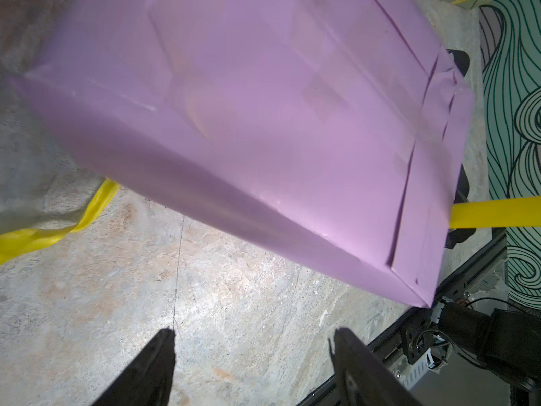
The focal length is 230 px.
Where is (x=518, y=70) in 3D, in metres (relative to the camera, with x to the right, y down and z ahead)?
(0.494, -0.250, 0.502)

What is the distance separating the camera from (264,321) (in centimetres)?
25.9

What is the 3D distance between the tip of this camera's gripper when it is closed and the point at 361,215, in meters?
0.077

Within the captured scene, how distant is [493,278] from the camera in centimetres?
55.0

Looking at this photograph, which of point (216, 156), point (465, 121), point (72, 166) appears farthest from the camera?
point (465, 121)

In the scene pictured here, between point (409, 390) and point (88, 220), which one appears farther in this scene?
point (409, 390)

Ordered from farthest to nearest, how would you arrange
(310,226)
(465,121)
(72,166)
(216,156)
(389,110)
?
(465,121), (72,166), (389,110), (310,226), (216,156)

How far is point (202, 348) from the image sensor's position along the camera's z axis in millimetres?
223

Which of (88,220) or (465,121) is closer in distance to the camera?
(88,220)

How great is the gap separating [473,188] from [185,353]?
0.600m

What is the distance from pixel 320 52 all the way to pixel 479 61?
1.856 ft

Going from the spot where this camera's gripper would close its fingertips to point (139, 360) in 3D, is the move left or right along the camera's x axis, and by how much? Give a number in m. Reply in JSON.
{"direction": "left", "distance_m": 0.036}

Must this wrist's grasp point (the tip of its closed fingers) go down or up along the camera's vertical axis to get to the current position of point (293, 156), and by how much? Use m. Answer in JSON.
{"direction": "up", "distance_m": 0.071}

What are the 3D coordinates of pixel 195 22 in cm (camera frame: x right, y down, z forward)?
(-2.7, -6.0, 8.0)

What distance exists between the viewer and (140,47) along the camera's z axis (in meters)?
0.071

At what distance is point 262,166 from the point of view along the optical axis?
94 millimetres

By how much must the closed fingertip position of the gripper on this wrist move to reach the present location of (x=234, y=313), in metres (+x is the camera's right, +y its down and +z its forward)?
(-0.032, 0.059, 0.146)

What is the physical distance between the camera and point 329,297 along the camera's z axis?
0.307m

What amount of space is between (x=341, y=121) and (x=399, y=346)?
1.355 feet

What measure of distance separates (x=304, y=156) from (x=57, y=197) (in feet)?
0.612

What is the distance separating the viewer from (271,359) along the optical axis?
0.870 feet

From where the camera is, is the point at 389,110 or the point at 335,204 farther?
the point at 389,110

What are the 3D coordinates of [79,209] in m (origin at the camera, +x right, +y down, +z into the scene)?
(-0.151, 0.005, 0.168)

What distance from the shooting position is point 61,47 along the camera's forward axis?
0.062m

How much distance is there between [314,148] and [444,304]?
469mm

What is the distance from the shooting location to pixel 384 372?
0.071m
